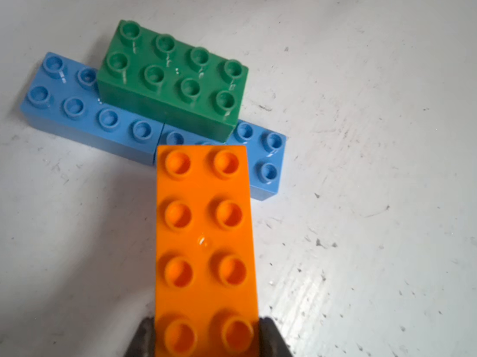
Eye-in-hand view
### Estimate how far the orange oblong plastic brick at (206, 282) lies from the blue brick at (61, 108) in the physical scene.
Around 10.2 cm.

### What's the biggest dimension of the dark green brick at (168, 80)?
It comes to about 6.2 cm.

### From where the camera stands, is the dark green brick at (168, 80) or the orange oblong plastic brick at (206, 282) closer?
the orange oblong plastic brick

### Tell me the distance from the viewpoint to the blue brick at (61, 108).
About 13.8 cm.

